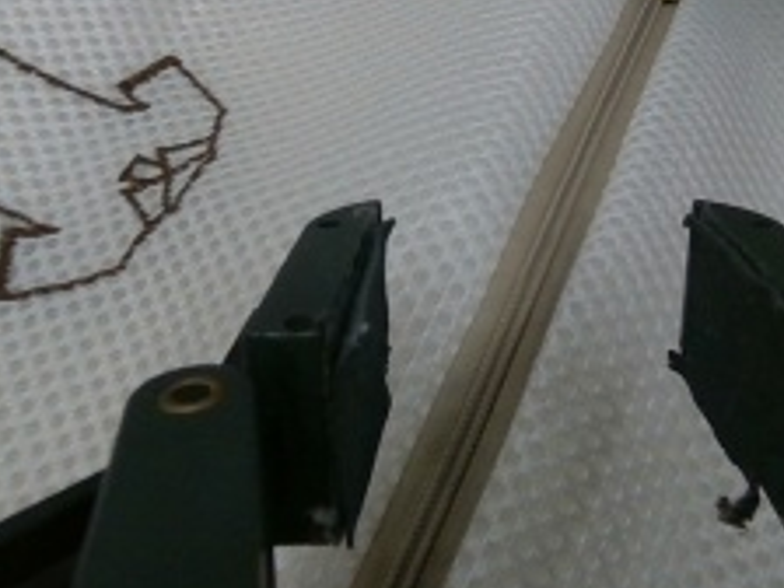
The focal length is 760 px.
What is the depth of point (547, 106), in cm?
17.3
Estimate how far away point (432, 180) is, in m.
0.156
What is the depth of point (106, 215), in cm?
14.3
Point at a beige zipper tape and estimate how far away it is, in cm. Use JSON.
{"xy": [463, 432], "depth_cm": 13.3}
